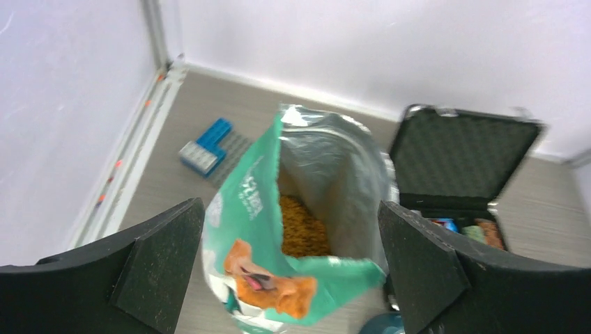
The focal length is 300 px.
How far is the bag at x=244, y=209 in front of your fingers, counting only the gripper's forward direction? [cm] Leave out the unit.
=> 7.0
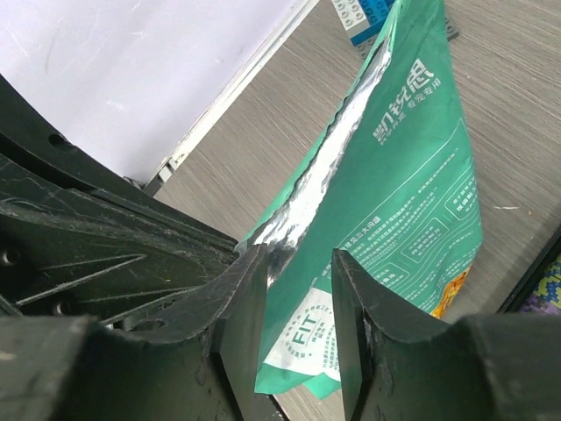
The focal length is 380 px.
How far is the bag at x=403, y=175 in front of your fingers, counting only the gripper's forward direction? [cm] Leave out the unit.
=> 5.0
